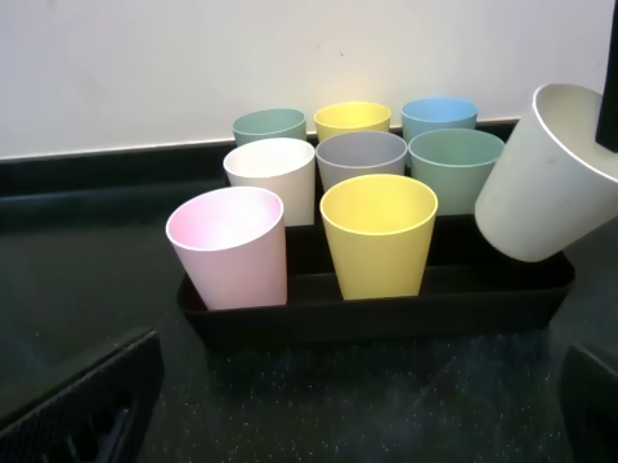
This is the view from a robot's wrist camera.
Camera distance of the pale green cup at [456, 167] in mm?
around 330 mm

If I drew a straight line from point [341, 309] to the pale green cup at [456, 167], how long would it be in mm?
around 152 mm

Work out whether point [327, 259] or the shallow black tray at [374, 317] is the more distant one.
point [327, 259]

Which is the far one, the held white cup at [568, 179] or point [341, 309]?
point [341, 309]

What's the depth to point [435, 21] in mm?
around 456 mm

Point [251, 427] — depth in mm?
around 251 mm

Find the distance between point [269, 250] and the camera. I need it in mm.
around 279 mm

